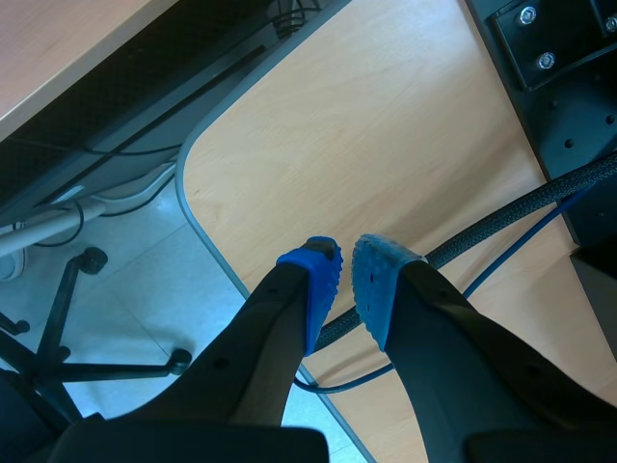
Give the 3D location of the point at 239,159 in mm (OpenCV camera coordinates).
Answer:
(-51, -56, 268)

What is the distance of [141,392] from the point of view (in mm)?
1159

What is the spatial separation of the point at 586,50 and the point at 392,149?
0.133 m

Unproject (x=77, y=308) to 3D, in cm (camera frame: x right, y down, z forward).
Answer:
(-66.8, 19.8, 107.3)

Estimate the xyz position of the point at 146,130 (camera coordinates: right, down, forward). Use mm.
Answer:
(-220, -143, 500)

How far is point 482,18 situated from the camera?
235 mm

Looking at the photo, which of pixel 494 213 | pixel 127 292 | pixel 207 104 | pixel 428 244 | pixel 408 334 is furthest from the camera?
pixel 127 292

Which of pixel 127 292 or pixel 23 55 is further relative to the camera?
pixel 127 292

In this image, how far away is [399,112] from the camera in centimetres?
25.9

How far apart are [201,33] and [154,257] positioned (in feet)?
2.471

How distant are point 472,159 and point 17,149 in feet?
1.547

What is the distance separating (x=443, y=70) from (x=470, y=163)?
0.216ft

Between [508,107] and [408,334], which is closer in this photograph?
[408,334]

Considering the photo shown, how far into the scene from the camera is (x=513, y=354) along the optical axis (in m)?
0.068

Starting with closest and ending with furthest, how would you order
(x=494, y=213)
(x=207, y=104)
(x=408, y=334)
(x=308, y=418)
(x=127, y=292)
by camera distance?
(x=408, y=334) → (x=494, y=213) → (x=207, y=104) → (x=127, y=292) → (x=308, y=418)

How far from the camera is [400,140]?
26.4 cm

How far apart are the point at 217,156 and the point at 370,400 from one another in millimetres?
236

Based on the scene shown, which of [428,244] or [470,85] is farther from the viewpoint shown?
[428,244]

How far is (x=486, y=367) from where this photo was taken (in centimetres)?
6.6

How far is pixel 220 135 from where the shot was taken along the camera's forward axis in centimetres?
26.3

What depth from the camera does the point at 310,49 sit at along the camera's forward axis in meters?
0.247

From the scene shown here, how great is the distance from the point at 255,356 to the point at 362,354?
0.259 meters

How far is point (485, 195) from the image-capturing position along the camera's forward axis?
0.275 metres
